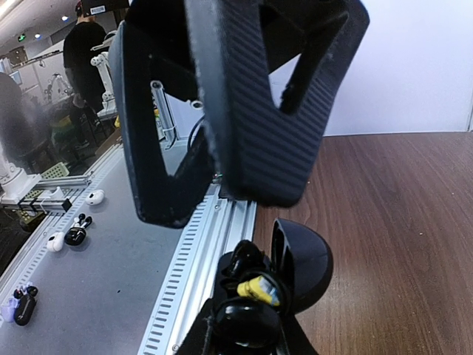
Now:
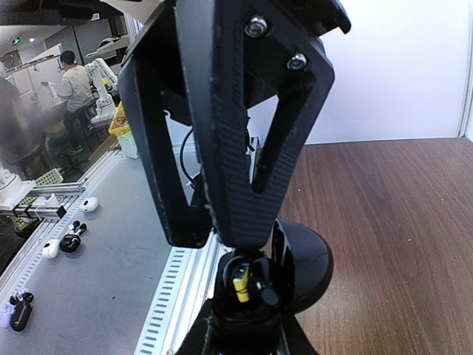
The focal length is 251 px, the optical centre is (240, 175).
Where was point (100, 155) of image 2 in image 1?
[107, 148]
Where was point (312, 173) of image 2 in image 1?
[321, 165]
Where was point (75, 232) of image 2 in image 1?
[81, 225]
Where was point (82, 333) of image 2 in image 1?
[86, 328]
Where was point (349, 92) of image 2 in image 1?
[358, 83]
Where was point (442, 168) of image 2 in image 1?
[452, 162]
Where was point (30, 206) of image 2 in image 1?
[36, 200]
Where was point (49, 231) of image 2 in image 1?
[55, 225]
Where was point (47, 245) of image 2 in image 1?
[52, 238]
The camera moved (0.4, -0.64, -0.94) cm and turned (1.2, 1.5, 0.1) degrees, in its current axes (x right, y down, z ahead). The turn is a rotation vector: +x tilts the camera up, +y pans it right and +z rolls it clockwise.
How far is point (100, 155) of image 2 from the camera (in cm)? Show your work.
Same point in image 1: (107, 148)
Lens distortion: too large to triangulate
Estimated depth: about 87.1 cm
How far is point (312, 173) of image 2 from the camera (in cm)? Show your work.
Same point in image 1: (321, 165)
Lens distortion: small
With the camera's turn undone = (321, 165) rotated by (-1.2, -1.5, -0.1) degrees = (314, 170)
Disparity in y = 170 - 173 = -3 px, too small to triangulate
Estimated depth: about 55.8 cm
